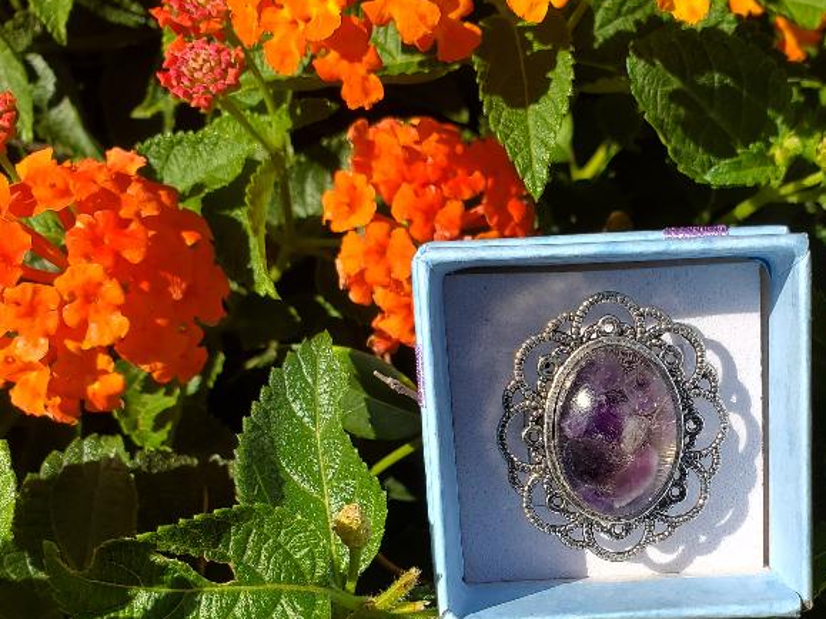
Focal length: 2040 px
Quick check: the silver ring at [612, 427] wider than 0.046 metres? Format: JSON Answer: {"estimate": false}
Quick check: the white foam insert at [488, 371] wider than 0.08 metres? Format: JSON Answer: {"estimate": false}
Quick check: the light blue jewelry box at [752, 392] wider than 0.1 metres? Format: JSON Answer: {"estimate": false}
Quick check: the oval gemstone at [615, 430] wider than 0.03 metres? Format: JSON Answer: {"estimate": false}
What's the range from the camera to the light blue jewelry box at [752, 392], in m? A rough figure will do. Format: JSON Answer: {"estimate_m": 0.25}
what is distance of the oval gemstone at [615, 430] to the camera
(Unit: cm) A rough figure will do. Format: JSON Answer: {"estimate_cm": 25}
